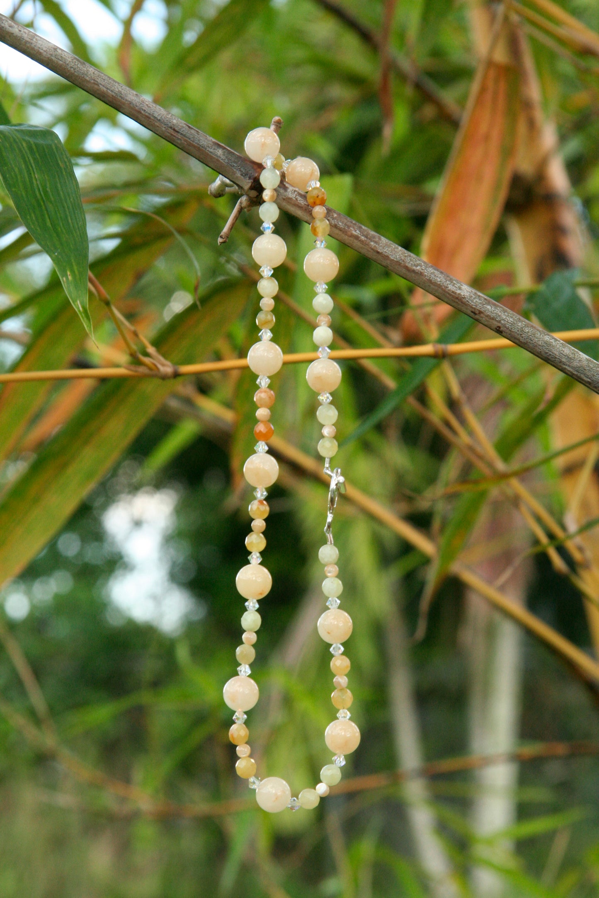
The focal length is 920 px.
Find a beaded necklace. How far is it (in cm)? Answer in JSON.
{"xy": [266, 478], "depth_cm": 27.3}
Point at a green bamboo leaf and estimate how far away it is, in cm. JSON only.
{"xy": [411, 378], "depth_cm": 31.7}
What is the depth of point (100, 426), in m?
0.355
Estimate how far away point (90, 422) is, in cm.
35.4
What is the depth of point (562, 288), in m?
0.327
